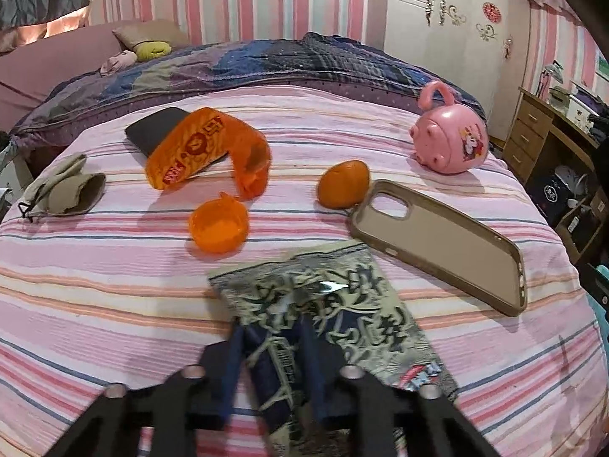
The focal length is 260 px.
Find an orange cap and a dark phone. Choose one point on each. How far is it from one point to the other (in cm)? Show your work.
Orange cap: at (218, 224), depth ~ 16.9 cm
Dark phone: at (154, 128), depth ~ 25.5 cm
Difference across the image ~ 16.5 cm
Depth difference = 25.5 - 16.9 = 8.6 cm
Distance = sqrt(difference across the image**2 + depth difference**2) = sqrt(16.5**2 + 8.6**2) = 18.6 cm
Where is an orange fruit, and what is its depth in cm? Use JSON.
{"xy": [343, 182], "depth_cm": 16.8}
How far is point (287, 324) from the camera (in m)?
0.115
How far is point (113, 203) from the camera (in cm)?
19.5
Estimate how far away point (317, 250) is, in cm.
15.0
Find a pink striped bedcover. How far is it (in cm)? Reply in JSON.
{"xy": [82, 312], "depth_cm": 13.0}
